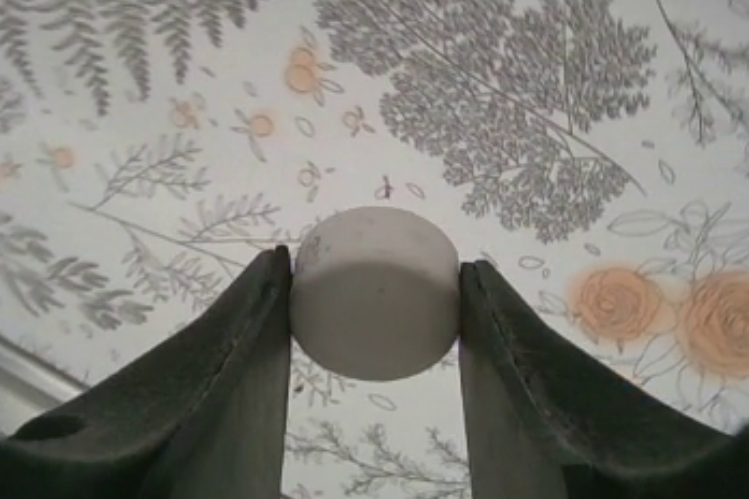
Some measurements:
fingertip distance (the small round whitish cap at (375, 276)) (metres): 0.015
